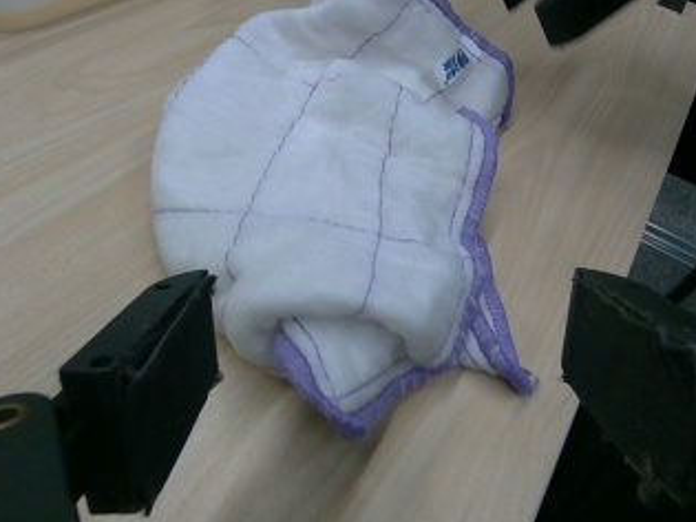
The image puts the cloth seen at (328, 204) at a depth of 16.0 centimeters.
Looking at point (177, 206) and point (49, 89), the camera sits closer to point (177, 206).
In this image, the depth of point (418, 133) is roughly 18.5 centimeters.
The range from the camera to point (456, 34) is 23.4 centimeters.
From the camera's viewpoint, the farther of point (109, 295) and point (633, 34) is point (633, 34).
